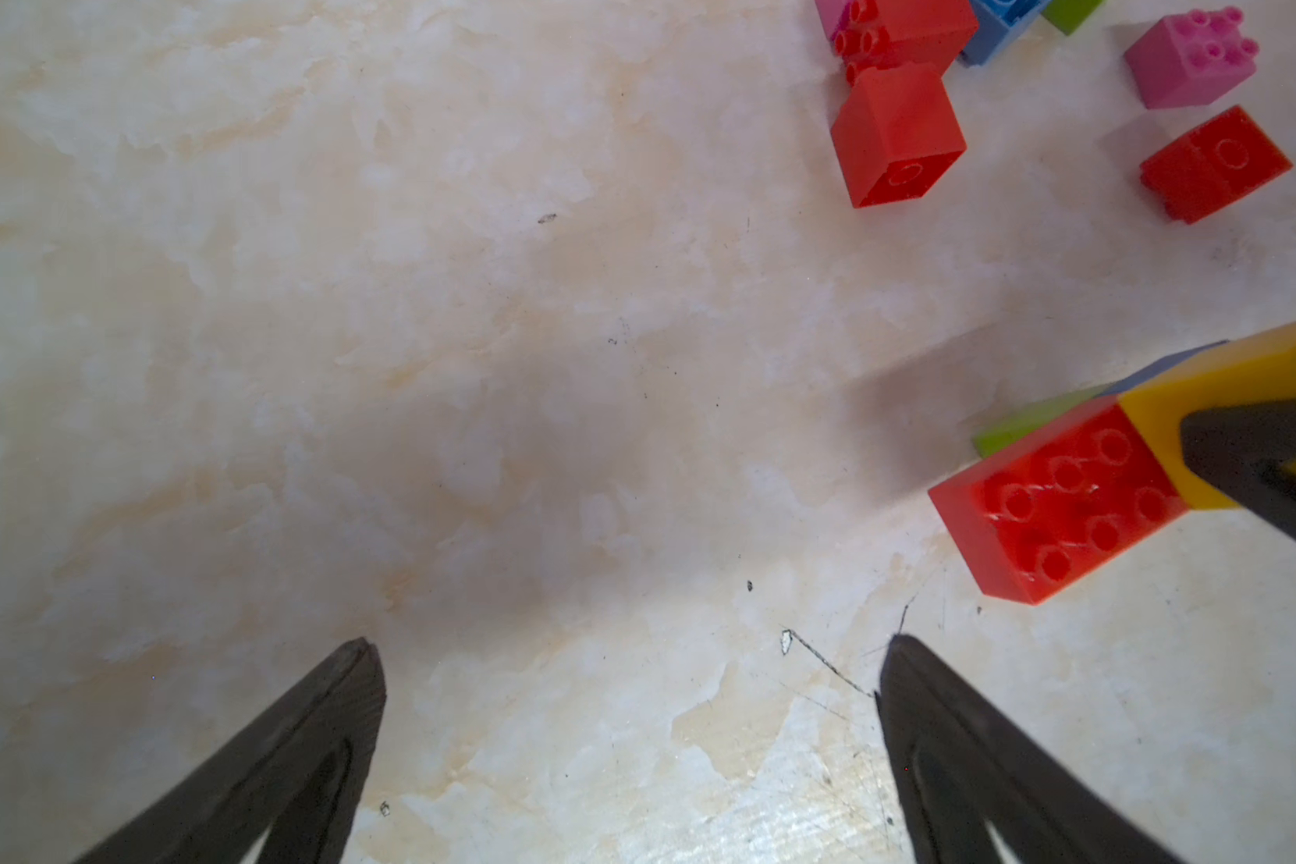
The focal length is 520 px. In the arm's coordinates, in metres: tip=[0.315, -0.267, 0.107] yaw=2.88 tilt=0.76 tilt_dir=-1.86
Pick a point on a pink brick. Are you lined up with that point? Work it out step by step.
Pink brick: at (1191, 58)
Where the gripper would land if lowered straight down: (615, 609)
Gap right in the picture ≈ 0.249 m
Gap up in the picture ≈ 0.211 m
Picture right, in the arm's axes = (cos(yaw), sin(yaw)) = (cos(2.88), sin(2.88)) = (-0.966, 0.259)
Picture up, in the arm's axes = (-sin(yaw), cos(yaw)) = (-0.259, -0.966)
Move = gap right × picture right + gap up × picture up = 0.249 × (-0.966, 0.259) + 0.211 × (-0.259, -0.966) = (-0.295, -0.139) m
Goal = tip + move = (0.315, -0.267) + (-0.295, -0.139) = (0.020, -0.406) m
Distance to move = √((-0.295)² + (-0.139)²) = 0.326 m
Lined up (within 0.02 m)? 0.326 ≥ 0.02, so no
